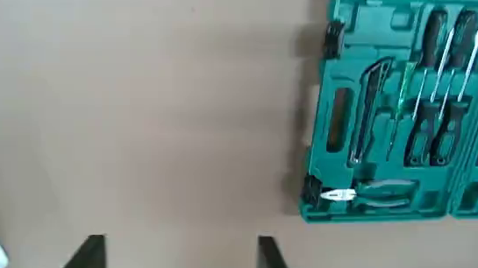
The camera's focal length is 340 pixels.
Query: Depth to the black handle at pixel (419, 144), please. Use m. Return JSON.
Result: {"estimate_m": 0.523}
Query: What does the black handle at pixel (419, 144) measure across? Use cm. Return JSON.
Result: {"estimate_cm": 3.5}
